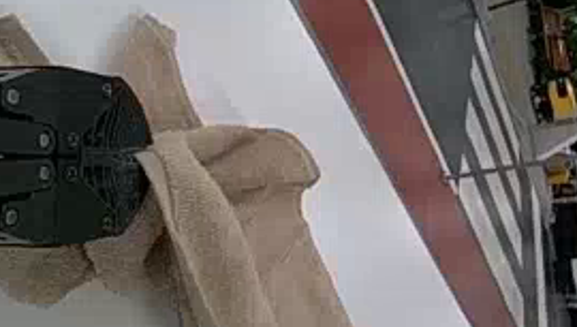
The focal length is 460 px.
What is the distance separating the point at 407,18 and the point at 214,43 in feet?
11.648

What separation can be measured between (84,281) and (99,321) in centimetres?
2.7

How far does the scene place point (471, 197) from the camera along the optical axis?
4.239m

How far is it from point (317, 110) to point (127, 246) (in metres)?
0.302

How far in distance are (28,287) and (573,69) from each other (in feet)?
33.445

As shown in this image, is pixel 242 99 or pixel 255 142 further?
pixel 242 99

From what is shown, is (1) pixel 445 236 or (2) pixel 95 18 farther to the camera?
(1) pixel 445 236

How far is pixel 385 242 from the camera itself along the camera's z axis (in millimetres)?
618

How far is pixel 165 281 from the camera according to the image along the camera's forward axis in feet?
1.060

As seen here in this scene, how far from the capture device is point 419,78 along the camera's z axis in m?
3.627

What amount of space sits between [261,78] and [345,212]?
19.0 centimetres

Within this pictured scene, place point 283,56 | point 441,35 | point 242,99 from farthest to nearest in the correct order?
point 441,35 → point 283,56 → point 242,99

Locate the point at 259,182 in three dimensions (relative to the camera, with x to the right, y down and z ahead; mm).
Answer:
(-23, 15, 374)

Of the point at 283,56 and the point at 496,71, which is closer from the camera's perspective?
the point at 283,56

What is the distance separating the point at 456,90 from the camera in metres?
4.543

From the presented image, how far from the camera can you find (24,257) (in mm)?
254

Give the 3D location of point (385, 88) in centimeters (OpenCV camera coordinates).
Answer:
(63.3, -48.6, 297.5)

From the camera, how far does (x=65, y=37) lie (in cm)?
29.6

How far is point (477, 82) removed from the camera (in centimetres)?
540.4

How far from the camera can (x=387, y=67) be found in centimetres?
307.1

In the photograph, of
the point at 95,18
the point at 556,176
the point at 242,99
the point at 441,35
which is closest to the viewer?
the point at 95,18

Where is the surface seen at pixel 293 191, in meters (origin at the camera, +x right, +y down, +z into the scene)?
(0.005, 0.024, 0.407)

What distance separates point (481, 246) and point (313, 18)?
2.915 metres
